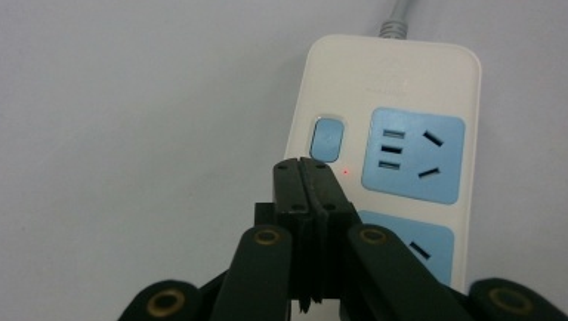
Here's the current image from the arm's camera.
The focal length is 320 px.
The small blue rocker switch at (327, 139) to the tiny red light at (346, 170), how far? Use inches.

0.6

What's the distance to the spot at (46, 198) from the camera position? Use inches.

6.9

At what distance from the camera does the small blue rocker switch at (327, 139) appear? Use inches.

5.1

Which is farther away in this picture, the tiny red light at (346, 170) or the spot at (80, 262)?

spot at (80, 262)

